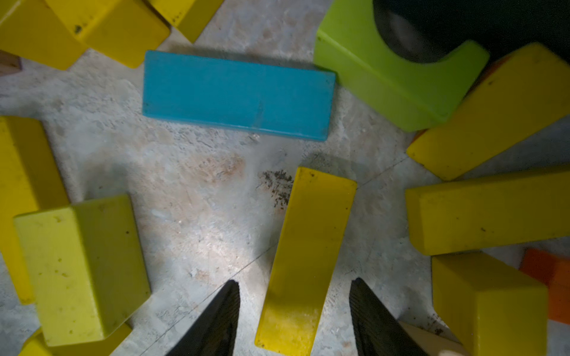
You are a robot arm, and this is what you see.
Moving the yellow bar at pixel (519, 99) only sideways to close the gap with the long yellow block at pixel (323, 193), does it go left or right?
left
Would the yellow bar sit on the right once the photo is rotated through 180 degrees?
no
